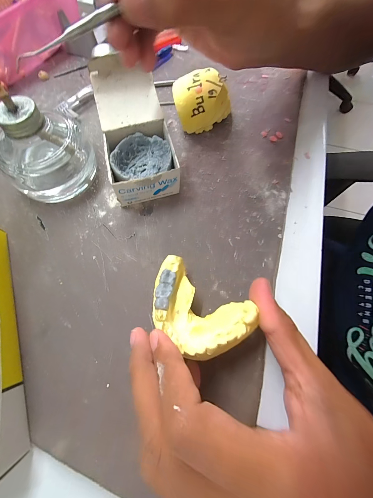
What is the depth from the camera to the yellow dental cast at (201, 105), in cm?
21.3
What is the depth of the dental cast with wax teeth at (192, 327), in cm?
13.1
